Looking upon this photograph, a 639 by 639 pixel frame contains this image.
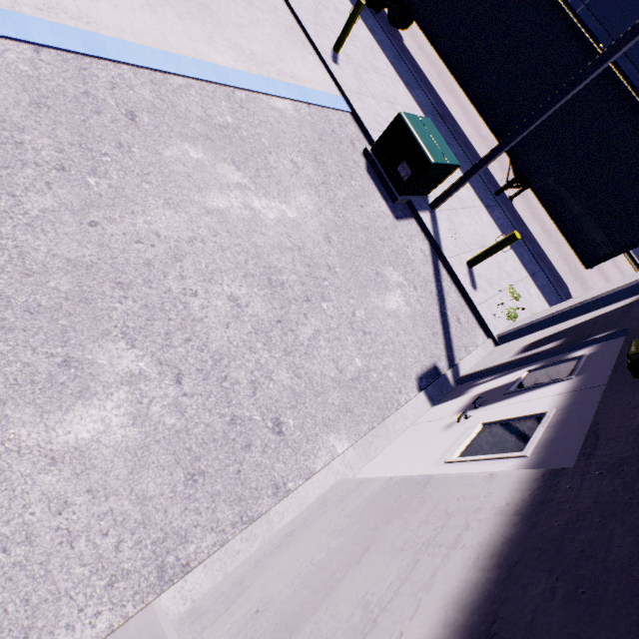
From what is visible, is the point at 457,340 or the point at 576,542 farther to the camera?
the point at 457,340

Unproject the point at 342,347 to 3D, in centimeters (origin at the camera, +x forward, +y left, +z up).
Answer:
(475, -35, -42)

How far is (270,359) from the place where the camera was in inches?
159

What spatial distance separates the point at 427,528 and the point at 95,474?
2703 mm

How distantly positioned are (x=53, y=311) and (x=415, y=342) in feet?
16.5

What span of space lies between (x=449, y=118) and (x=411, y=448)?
1356 centimetres

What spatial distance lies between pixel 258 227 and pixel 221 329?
1.84 m

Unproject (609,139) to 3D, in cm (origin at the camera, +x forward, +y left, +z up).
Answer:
(836, -759, 472)

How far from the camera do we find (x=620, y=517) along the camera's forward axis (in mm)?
1444

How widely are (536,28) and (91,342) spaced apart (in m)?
13.0

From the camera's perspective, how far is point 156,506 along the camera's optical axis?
2861 millimetres

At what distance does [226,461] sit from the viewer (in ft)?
10.8

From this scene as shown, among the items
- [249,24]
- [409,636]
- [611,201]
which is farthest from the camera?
[611,201]

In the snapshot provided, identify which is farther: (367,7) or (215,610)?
(367,7)

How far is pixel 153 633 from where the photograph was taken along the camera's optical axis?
2.08 m

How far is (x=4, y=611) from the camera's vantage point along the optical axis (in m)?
2.20

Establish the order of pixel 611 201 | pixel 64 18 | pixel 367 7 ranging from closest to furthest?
pixel 64 18, pixel 611 201, pixel 367 7

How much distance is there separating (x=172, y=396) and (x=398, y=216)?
5990 millimetres

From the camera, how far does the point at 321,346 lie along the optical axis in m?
4.56

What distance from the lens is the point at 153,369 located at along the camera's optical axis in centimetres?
330

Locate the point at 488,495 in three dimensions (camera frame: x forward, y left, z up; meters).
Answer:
(2.08, -1.10, -1.15)

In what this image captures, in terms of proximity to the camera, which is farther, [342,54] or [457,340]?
[342,54]

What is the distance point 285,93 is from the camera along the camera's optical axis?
6.72m
